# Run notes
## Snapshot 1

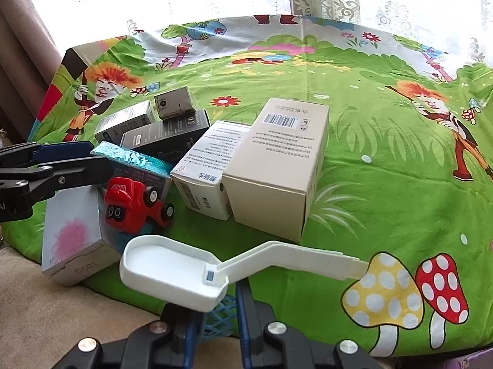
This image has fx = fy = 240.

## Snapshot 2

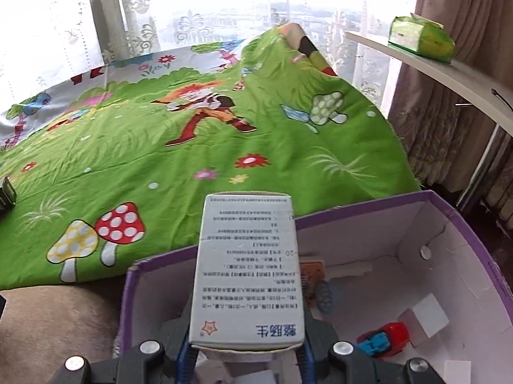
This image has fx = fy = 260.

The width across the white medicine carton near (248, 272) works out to 3.9 cm.
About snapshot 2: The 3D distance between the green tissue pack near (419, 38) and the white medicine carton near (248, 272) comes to 56.4 cm.
